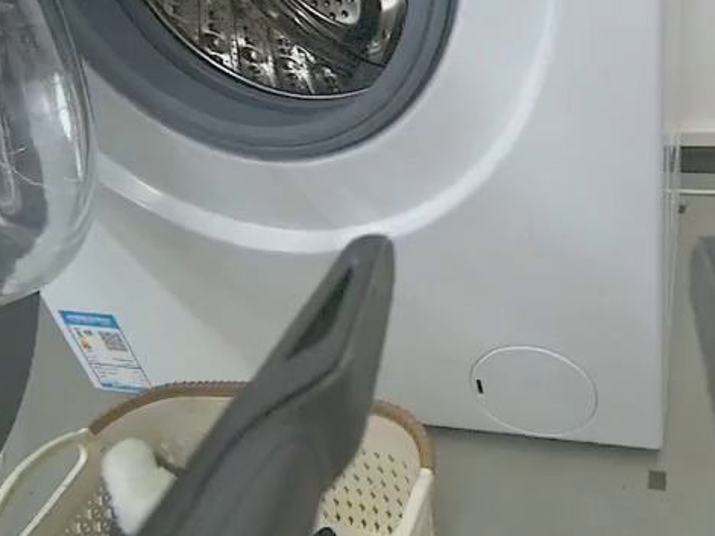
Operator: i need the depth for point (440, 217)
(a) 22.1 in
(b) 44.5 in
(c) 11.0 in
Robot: a
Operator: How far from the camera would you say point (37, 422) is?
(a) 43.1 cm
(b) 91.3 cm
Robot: b
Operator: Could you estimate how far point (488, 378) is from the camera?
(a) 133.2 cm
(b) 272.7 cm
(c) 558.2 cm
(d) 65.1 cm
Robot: d
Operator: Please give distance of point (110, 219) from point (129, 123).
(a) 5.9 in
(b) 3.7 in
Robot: b
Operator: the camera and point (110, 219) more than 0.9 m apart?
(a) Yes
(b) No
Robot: b
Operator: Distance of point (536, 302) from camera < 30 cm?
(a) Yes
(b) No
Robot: b
